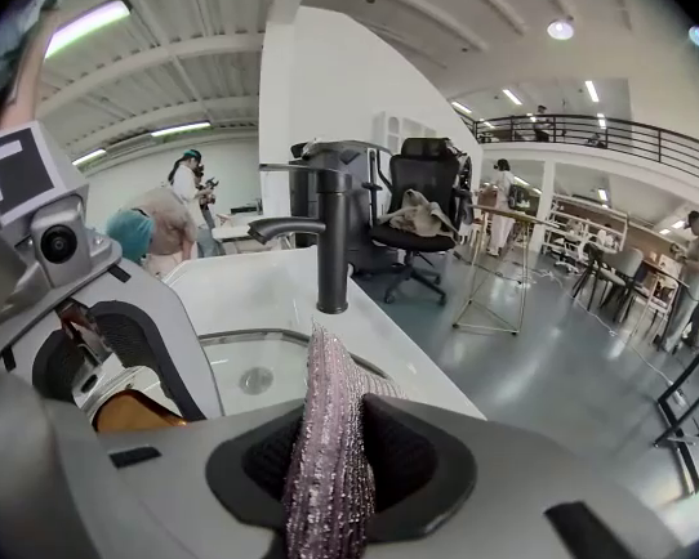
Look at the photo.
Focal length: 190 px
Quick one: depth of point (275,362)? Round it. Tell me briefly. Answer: The range from the camera to point (275,362) is 19 cm.
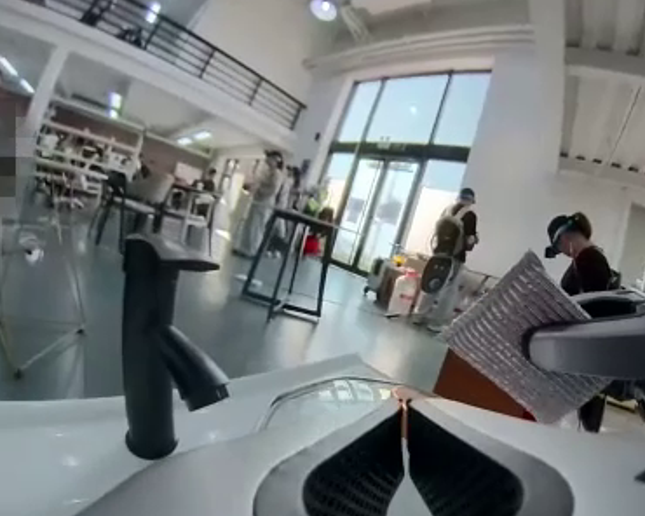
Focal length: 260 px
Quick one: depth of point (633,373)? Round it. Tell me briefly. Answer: The range from the camera to point (633,373) is 6 cm.
